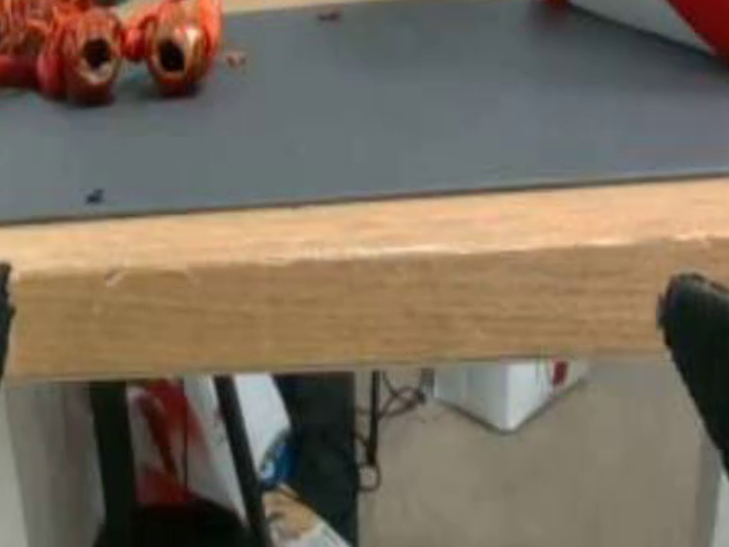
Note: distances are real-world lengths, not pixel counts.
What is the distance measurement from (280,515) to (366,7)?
0.840 metres

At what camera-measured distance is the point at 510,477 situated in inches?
59.62

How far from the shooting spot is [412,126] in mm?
273

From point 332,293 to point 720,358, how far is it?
93 millimetres

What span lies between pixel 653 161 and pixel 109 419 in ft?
3.448

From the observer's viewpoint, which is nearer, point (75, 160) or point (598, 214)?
point (598, 214)

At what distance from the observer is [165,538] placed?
125.0cm

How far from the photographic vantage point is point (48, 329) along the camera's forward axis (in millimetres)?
189

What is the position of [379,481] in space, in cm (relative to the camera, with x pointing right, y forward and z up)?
(2.4, 150.3, -29.3)

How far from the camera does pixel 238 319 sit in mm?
189

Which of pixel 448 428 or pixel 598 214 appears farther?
pixel 448 428

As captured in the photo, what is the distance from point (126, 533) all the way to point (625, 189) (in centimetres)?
112.4

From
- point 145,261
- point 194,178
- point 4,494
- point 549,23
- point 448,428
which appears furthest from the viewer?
point 448,428

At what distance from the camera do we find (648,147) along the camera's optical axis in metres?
0.237

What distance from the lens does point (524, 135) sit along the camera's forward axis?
25.3 centimetres

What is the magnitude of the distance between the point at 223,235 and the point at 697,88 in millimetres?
182

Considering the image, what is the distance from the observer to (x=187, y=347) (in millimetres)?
191

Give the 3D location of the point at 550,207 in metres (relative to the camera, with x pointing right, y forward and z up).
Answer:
(0.046, 0.205, 0.012)

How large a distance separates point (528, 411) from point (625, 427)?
18.7 cm

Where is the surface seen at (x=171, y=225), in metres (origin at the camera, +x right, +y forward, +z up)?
(-0.052, 0.206, 0.009)

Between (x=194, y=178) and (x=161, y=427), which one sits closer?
(x=194, y=178)

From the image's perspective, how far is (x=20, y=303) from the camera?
0.612 feet

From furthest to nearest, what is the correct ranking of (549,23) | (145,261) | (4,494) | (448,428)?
1. (448,428)
2. (4,494)
3. (549,23)
4. (145,261)
